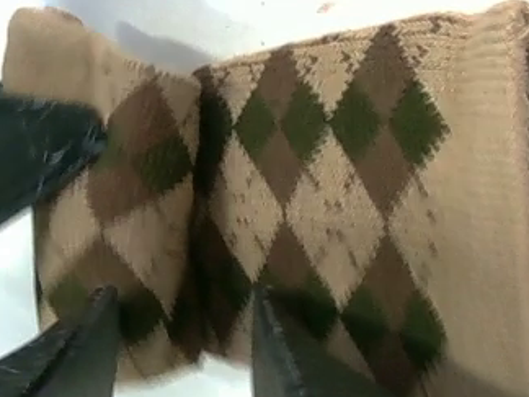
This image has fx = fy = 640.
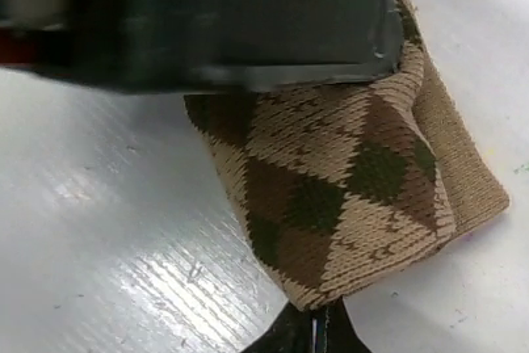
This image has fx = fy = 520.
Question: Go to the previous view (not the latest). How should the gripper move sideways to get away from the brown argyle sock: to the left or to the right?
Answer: Right.

